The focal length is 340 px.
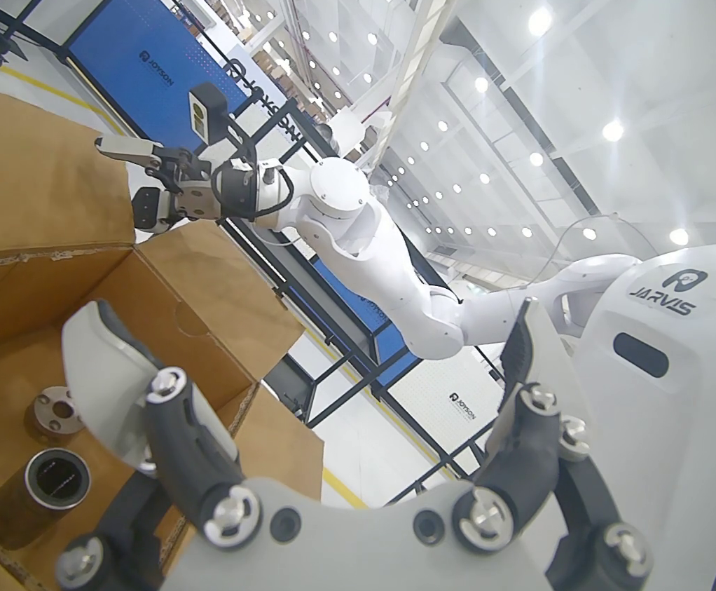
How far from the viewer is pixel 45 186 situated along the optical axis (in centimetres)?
27.9

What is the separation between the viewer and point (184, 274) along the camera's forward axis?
408mm

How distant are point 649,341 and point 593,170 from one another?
6.090 metres

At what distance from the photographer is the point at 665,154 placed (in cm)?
407.3

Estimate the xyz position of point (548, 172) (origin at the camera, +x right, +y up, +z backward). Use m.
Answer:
(3.245, 2.101, -5.574)

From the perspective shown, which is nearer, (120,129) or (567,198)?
(120,129)

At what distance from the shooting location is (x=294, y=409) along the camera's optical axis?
1204mm

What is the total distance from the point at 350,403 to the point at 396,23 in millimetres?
5787

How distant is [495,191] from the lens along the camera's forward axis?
6.665 m

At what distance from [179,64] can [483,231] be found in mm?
5952

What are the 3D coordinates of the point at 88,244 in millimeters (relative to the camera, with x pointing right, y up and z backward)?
(-263, 50, -317)

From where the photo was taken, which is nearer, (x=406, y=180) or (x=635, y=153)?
(x=635, y=153)

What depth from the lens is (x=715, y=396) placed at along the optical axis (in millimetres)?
233

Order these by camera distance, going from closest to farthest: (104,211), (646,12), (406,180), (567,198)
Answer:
(104,211), (646,12), (567,198), (406,180)

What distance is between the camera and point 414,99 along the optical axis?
21.066 feet

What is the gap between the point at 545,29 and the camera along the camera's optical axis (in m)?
4.122

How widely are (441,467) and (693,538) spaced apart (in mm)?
1551

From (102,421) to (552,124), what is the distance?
642.0cm

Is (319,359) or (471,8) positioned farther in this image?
(471,8)

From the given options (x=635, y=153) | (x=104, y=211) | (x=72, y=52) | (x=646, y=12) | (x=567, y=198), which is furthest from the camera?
(x=567, y=198)

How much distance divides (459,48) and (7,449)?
6.797 metres

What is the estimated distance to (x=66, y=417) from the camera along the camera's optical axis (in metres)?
0.327

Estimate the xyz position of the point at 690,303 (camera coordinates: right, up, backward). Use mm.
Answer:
(289, -8, -275)
